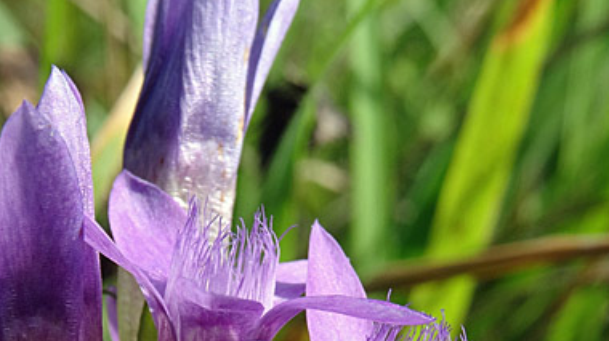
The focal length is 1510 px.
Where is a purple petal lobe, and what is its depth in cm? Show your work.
Pixel: (36, 224)
Edges: (26, 103), (39, 317)
Apparent size = √((39 - 26)² + (317 - 103)²) = 214 px
Actual size ≈ 1.1 cm
Distance from the camera = focal length × actual size / apparent size = 1510 × 1.1 / 214 = 7.8 cm
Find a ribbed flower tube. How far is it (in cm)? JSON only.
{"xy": [24, 295], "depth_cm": 8.0}
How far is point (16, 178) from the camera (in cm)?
7.6
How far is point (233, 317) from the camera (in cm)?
8.1
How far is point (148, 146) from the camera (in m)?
0.091
